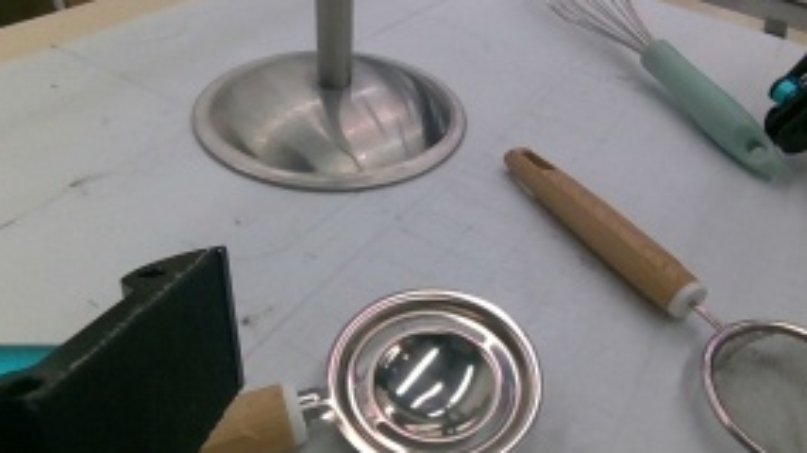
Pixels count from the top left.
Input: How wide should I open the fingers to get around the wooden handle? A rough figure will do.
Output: About 2 cm.
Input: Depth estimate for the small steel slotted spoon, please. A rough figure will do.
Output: About 20 cm.
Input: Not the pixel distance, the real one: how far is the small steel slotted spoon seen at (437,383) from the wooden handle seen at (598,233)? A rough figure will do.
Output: About 11 cm.
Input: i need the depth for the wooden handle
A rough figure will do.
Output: About 27 cm.
